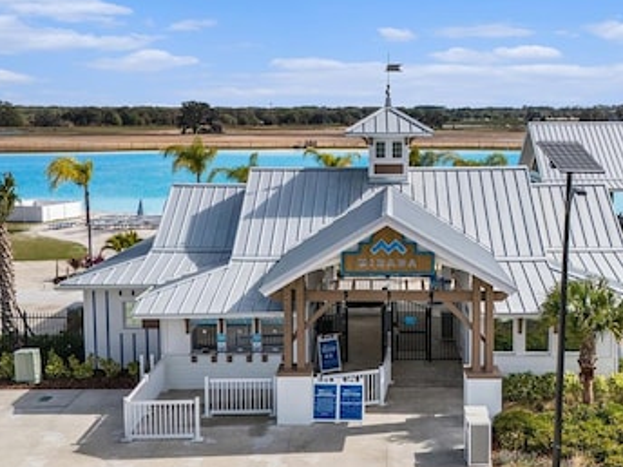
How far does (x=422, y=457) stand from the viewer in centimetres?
1611

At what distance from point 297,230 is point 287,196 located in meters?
1.57

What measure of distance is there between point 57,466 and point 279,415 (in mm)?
4487

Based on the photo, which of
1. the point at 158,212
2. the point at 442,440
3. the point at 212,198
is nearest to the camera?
the point at 442,440

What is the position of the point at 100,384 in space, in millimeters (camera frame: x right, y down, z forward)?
(-5170, 3718, 21262)

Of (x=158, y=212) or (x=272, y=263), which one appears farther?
(x=158, y=212)

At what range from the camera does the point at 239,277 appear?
2071 cm

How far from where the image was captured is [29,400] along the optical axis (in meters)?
20.3

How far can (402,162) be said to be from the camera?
23.5 m

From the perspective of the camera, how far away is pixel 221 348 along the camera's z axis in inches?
802

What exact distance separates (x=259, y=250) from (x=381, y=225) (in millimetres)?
5373

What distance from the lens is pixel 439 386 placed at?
20.0m

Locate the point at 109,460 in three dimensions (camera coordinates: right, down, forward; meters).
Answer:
(-3.85, 4.35, 16.57)

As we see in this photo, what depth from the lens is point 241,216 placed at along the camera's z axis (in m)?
22.6

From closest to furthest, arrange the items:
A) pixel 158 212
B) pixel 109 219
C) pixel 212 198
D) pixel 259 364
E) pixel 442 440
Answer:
pixel 442 440
pixel 259 364
pixel 212 198
pixel 109 219
pixel 158 212

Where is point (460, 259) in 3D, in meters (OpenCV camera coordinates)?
(3.04, 0.54, 16.90)

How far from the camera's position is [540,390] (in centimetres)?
1886

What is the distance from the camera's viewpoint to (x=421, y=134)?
74.7ft

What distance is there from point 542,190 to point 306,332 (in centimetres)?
887

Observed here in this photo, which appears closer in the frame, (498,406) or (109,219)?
(498,406)

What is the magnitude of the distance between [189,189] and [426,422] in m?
10.3

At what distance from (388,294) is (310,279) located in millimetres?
3341

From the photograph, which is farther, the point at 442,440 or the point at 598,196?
the point at 598,196
